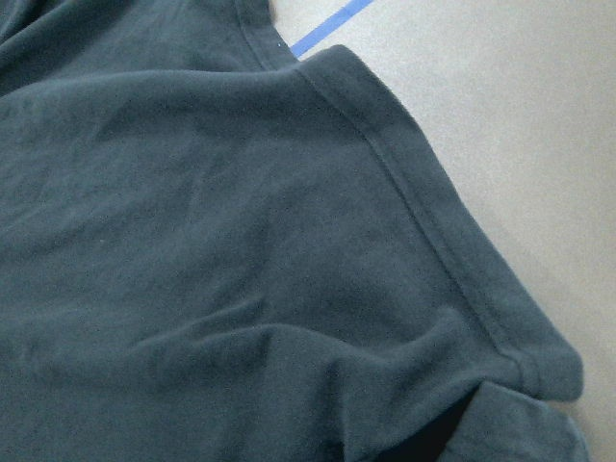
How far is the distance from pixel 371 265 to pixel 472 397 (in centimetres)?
6.4

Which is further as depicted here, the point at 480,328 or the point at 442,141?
the point at 442,141

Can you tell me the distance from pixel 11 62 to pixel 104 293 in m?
0.21

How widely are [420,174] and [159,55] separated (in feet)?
0.59

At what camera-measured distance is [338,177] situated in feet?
0.68

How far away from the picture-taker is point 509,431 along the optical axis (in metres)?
0.15

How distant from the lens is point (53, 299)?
0.24 metres

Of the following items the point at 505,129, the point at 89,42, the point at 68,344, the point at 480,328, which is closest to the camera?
the point at 480,328

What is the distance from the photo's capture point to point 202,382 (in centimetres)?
19.7

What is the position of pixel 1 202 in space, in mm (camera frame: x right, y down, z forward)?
(-196, -17, 283)

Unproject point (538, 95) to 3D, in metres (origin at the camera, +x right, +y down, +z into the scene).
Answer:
(0.105, -0.061, 0.203)

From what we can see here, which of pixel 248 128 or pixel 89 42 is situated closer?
pixel 248 128

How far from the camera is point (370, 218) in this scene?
19.7 cm

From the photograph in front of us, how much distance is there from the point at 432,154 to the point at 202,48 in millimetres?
150

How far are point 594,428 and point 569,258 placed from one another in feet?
0.20

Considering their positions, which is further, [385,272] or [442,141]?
[442,141]

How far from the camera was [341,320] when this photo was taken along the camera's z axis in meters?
0.19

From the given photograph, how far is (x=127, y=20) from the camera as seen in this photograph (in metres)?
0.31

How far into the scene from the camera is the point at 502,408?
153 mm

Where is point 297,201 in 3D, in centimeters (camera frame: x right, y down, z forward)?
(-0.5, -1.3, 21.1)

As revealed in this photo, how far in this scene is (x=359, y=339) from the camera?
0.18m

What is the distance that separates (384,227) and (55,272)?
18.4 centimetres

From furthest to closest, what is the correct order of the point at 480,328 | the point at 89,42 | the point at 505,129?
1. the point at 89,42
2. the point at 505,129
3. the point at 480,328
